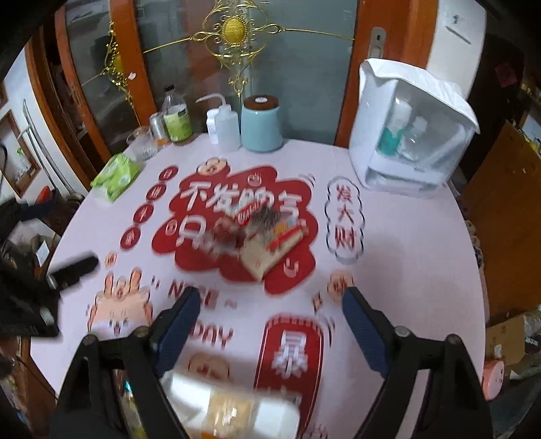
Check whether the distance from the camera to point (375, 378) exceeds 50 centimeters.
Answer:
nope
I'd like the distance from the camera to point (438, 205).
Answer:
approx. 43.4 centimeters
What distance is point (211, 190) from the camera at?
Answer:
approx. 44.8 centimeters
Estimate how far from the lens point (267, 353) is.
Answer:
approx. 27.3 centimeters
